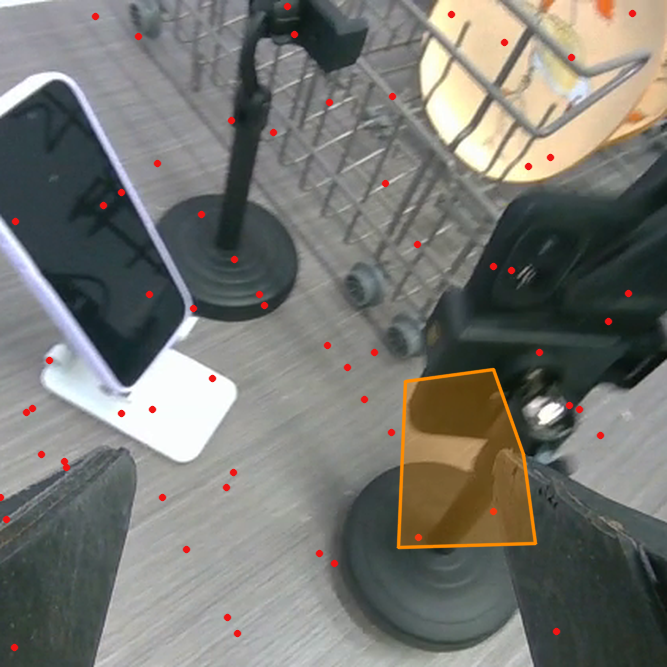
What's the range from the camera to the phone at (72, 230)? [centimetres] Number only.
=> 28.9
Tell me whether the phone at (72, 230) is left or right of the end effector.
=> left
